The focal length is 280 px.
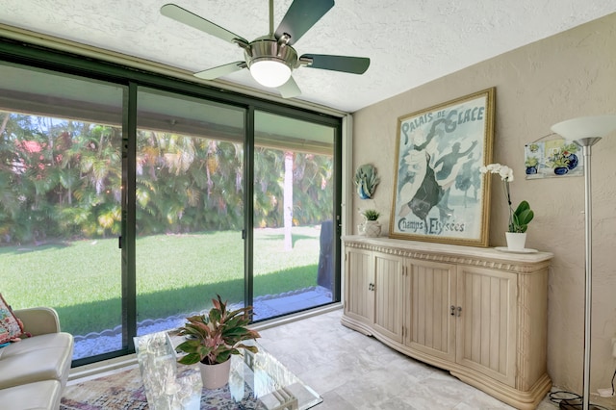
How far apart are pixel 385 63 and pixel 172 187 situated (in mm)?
2246

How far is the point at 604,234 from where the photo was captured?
1849mm

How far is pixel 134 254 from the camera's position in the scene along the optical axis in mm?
2434

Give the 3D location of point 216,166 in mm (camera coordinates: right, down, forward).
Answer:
(-947, -392, 2865)

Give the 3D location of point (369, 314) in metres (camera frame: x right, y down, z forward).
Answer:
(0.62, 1.11, 2.82)

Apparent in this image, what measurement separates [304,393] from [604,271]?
82.6 inches

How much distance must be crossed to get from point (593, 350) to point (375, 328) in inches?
60.7

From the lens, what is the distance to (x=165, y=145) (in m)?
2.62

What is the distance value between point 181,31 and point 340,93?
1661 millimetres

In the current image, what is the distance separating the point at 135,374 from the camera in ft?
7.05

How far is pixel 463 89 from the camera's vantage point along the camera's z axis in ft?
8.30

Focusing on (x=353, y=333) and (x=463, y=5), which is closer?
(x=463, y=5)

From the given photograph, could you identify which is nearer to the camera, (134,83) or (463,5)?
(463,5)

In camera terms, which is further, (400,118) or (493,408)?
(400,118)

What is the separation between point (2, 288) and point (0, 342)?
60 centimetres

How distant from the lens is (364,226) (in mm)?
3105

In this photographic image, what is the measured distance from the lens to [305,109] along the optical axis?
3447mm

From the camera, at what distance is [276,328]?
9.96ft

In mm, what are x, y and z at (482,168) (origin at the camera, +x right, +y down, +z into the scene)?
(1401, -289, 2230)

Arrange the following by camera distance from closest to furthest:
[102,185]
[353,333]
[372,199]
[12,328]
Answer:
[12,328]
[102,185]
[353,333]
[372,199]

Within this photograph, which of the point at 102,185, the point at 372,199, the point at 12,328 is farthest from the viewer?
the point at 372,199

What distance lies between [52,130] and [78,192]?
0.51 metres

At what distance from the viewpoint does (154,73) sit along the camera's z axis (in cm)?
251
